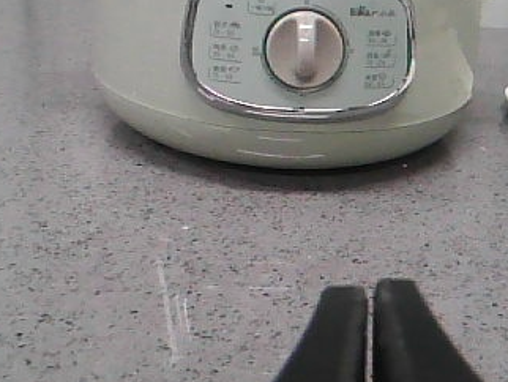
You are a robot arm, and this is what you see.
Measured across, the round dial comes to 0.039 m.
